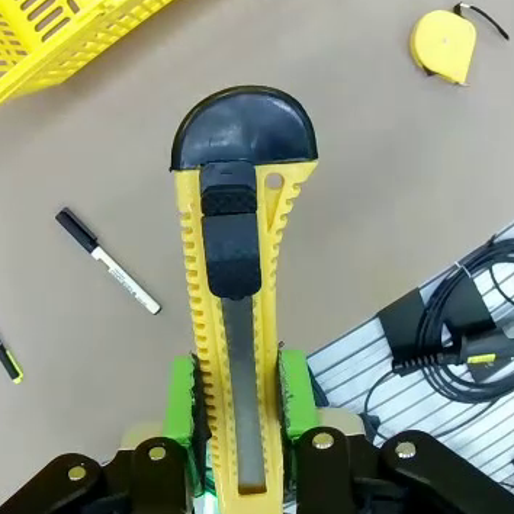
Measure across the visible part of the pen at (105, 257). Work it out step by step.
Physical span ≈ 13.7 cm
Opposite edges: (59, 211), (159, 311)
Span in pixels = √((159 − 59)² + (311 − 211)²) = 141 px
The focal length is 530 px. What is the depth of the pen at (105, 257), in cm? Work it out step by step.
Depth = focal length × physical span ÷ span in pixels = 530 × 13.7 ÷ 141 = 51.5 cm
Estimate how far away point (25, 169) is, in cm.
49.8
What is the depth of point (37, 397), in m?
0.551
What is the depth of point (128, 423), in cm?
54.5
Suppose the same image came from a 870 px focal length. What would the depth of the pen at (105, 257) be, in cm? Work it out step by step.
Depth = focal length × physical span ÷ span in pixels = 870 × 13.7 ÷ 141 = 84.5 cm
